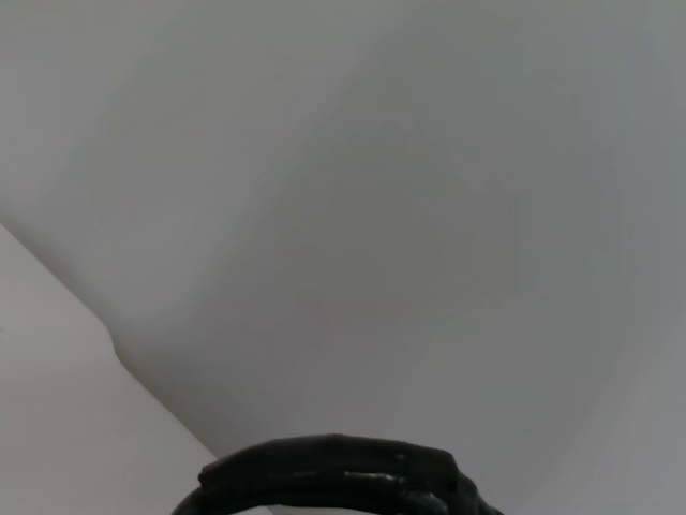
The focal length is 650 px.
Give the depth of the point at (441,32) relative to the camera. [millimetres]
448 mm.
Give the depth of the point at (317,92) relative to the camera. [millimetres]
481 mm.
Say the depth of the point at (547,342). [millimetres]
409 mm.
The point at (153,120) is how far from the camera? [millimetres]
536 mm.
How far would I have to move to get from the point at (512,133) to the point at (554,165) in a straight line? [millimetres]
35 mm.
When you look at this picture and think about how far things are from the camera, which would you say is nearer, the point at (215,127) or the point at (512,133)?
The point at (512,133).
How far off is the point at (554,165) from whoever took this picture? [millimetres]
414 mm.
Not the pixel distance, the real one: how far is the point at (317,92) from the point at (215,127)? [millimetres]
90 mm.
